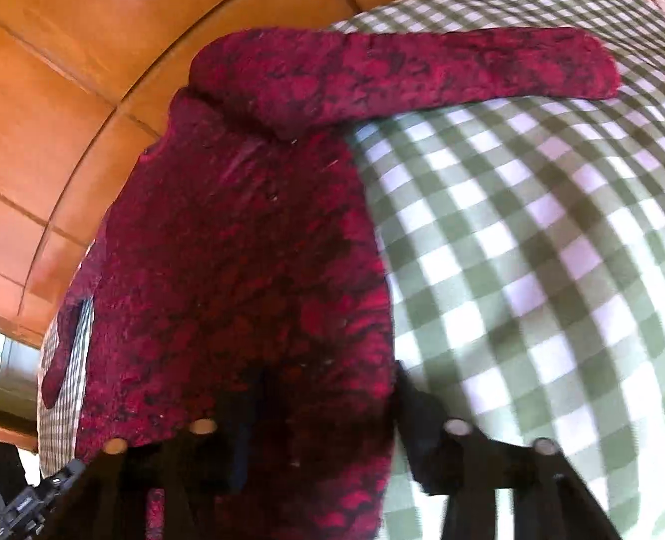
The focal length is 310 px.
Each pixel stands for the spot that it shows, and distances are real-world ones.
1. What's the straight distance from point (234,320) over to point (524,224)?
around 13.0 cm
2. distance from camera to point (234,320)?
around 13.0 cm
3. Please tell me the depth of point (387,180) as seen from the camera.
around 14.9 cm
4. Point (394,357) is how far from the camera?
around 10.6 cm
5. Between point (524,224) and point (219,279), which is at greater depth?
point (219,279)
